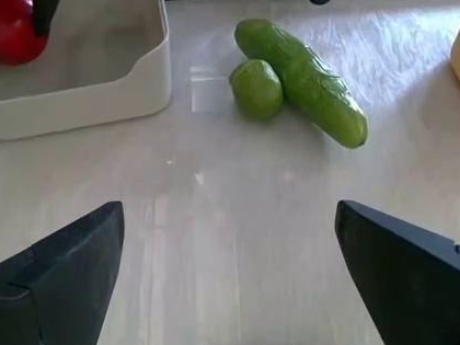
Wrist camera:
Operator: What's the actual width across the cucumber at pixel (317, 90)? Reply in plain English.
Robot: Best guess: 0.042 meters.
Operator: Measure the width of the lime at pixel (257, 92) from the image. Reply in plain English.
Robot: roughly 0.041 meters
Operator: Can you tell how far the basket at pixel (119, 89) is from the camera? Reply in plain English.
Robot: 0.301 meters from the camera.
